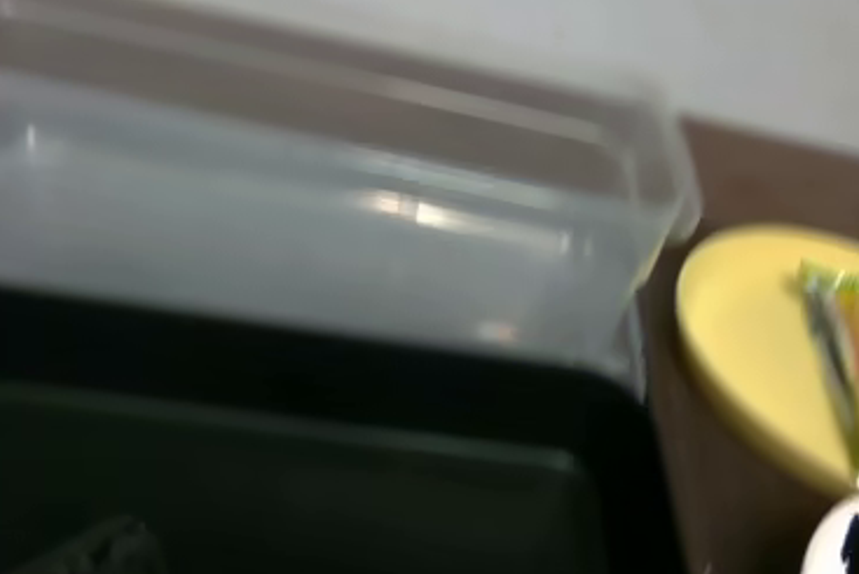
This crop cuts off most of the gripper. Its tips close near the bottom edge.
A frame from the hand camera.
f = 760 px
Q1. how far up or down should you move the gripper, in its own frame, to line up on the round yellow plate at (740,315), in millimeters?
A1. Go 109mm down.

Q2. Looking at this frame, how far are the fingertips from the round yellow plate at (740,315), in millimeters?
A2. It's 309mm.

